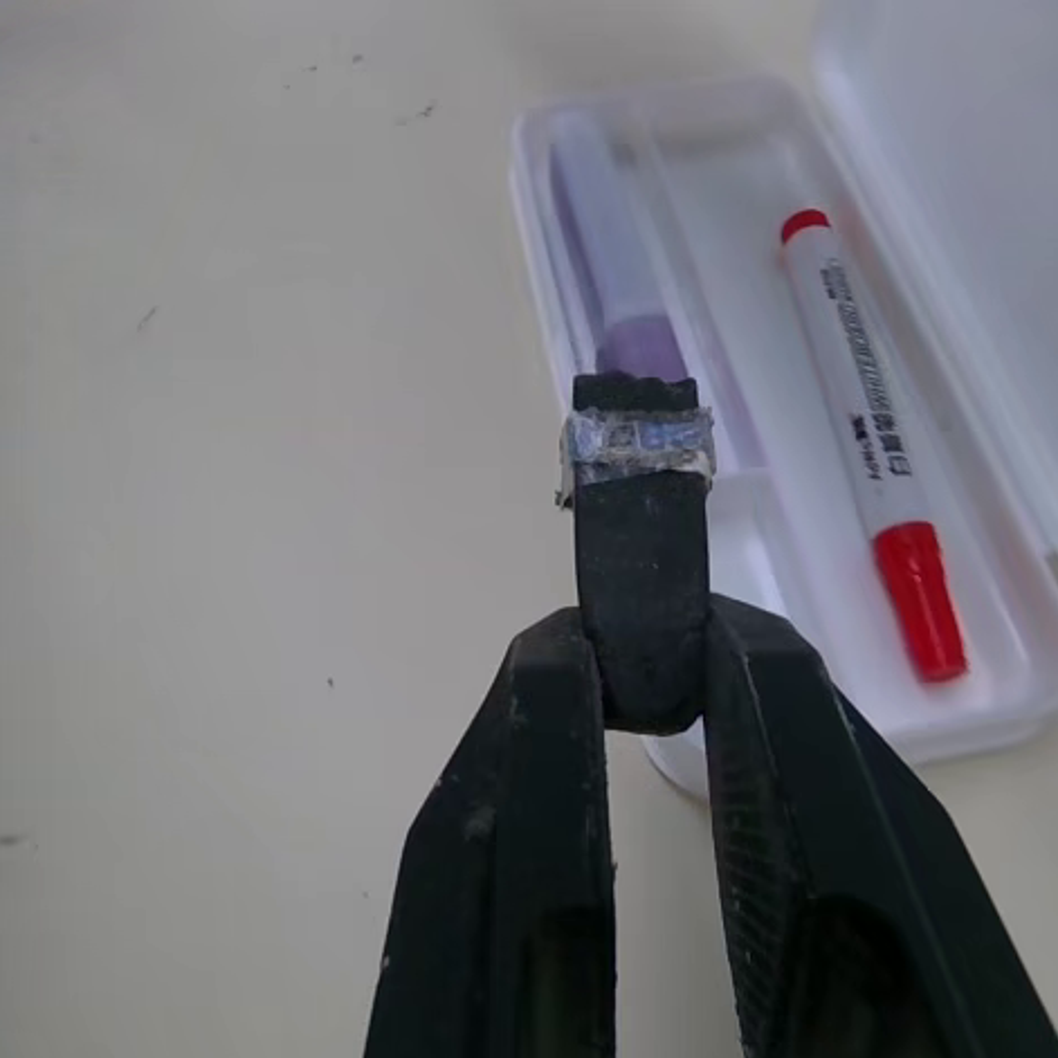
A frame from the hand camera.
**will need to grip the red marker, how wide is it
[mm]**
13

